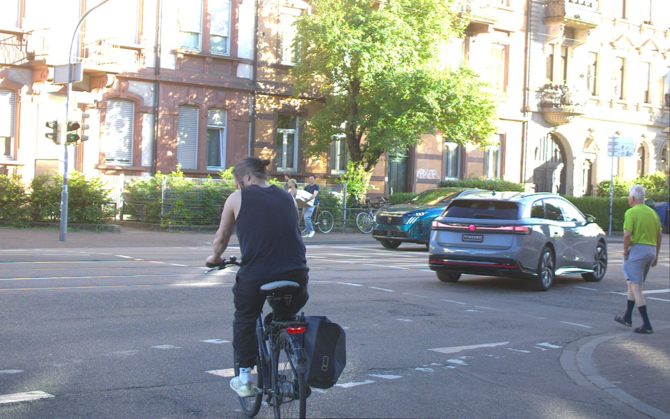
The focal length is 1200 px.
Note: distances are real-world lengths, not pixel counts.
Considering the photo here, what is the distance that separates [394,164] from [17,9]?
16.0 meters

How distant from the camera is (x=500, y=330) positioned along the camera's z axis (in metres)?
14.0

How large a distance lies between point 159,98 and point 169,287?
21702 mm

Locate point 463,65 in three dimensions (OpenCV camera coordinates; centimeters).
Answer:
(444, -471, 4059)

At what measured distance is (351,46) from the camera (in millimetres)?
36153

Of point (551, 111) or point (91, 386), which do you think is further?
point (551, 111)

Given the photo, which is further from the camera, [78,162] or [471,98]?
[471,98]

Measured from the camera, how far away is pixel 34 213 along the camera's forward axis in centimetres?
3151

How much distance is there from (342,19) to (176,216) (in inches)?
322

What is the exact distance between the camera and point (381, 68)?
120 ft

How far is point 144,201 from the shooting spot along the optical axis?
1353 inches

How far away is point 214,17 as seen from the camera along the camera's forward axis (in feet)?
127

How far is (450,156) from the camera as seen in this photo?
154 ft

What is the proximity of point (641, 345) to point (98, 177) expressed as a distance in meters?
21.3

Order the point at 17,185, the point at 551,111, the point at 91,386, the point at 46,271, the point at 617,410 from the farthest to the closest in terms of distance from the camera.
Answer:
the point at 551,111 > the point at 17,185 > the point at 46,271 > the point at 617,410 > the point at 91,386

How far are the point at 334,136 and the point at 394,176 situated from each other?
6.33 m

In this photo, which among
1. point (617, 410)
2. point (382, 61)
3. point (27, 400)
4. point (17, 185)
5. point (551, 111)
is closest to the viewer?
point (27, 400)

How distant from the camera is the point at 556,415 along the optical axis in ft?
29.4

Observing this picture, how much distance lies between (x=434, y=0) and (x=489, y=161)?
1138 centimetres

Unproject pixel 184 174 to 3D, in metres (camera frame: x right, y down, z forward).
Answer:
(-4.14, -0.85, 33.34)

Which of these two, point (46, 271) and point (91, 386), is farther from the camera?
point (46, 271)

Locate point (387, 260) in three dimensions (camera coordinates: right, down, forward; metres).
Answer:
(1.16, 1.17, 25.55)

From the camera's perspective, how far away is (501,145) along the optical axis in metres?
40.0
